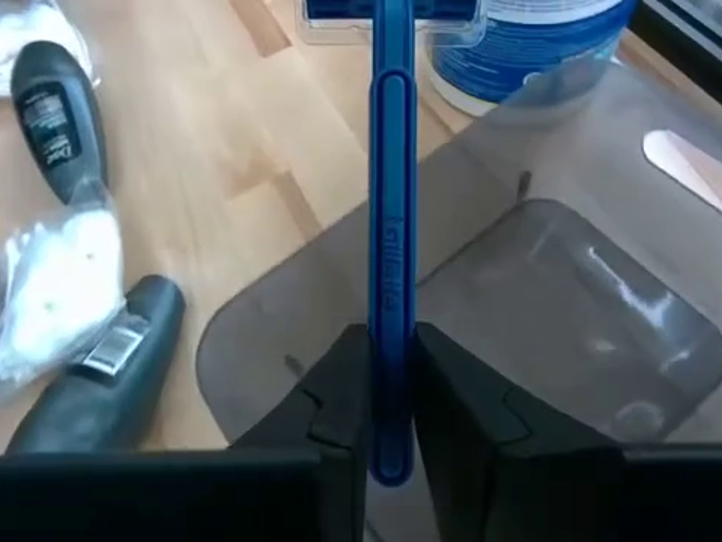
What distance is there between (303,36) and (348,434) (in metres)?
0.33

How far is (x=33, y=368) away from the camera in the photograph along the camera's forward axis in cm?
22.3

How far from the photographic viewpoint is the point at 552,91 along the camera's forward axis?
0.847 feet

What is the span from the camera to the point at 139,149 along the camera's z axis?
12.12 inches

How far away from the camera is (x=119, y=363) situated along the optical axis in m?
0.21

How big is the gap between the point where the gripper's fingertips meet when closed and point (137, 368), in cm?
15.4

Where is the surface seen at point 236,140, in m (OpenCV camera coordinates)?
(-0.077, -0.081, 0.302)

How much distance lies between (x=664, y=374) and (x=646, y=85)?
0.17 metres

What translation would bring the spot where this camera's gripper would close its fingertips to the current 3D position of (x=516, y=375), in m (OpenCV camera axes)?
(0.062, 0.029, 0.114)

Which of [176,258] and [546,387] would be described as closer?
[546,387]

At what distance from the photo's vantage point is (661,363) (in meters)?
0.22

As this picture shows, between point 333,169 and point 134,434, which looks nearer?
point 134,434

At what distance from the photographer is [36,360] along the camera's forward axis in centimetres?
22.1

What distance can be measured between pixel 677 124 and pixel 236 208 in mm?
250

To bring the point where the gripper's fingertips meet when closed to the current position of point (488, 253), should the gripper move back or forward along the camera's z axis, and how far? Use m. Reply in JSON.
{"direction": "forward", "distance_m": 0.142}

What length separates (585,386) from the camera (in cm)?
21.8

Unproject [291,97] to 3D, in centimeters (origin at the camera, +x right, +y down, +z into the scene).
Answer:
(-4.5, -11.1, 31.2)

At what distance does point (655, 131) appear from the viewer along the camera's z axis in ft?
0.89

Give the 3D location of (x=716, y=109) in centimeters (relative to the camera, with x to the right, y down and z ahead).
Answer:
(19.6, -8.9, 27.1)

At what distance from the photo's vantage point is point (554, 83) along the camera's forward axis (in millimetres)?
253

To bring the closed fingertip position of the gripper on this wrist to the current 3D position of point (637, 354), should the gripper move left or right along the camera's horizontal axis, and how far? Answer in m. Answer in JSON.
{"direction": "right", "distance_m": 0.115}

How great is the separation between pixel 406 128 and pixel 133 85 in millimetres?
304

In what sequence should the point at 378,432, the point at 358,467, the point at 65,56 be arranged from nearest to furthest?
1. the point at 358,467
2. the point at 378,432
3. the point at 65,56

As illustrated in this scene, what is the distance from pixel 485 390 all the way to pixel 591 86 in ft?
0.83

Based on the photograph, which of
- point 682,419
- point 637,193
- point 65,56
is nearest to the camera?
point 682,419

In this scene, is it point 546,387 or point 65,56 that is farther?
point 65,56

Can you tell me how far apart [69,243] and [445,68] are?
0.22 meters
